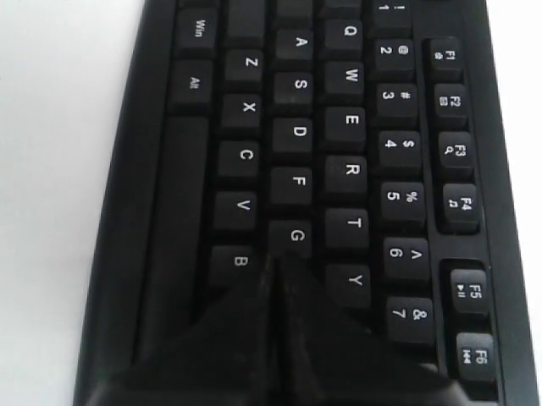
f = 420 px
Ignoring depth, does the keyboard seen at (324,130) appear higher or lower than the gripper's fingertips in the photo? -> The keyboard seen at (324,130) is higher in the photo.
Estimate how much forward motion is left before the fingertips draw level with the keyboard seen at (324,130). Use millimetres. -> The keyboard seen at (324,130): 46 millimetres.
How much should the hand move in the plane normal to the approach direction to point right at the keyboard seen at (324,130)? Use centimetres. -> The gripper should go 1.9 centimetres to the right and 4.0 centimetres up.
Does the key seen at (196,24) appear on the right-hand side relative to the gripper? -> No.
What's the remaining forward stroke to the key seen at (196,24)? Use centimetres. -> 7.7 centimetres in the pointing direction.
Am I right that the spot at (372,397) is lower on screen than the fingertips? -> Yes.
